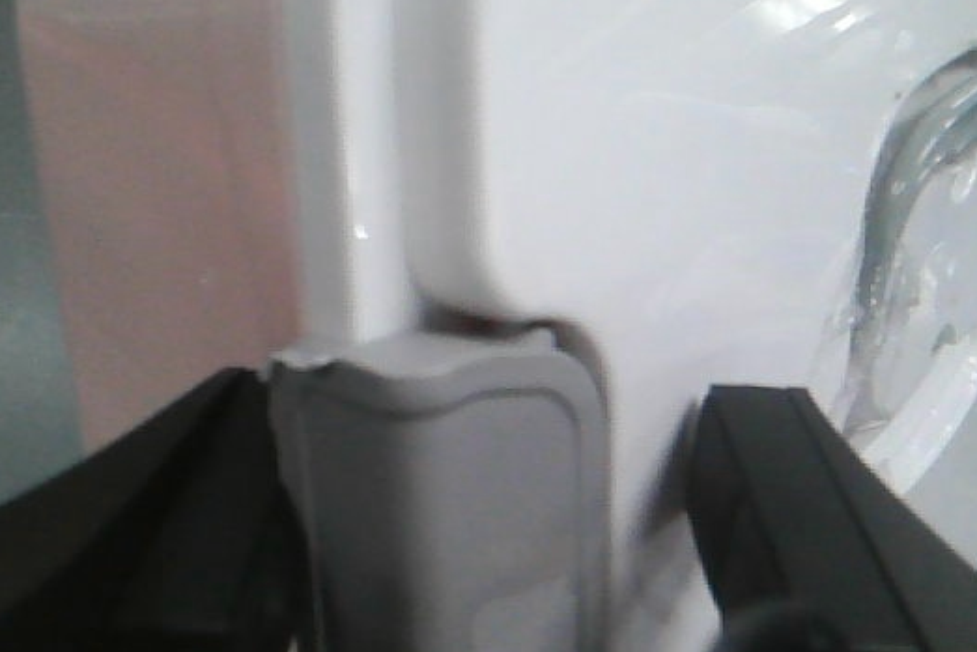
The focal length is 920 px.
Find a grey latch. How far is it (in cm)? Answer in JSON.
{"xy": [436, 525], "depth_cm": 8.3}
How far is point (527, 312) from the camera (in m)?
0.09
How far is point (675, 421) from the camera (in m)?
0.11
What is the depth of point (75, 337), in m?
0.16
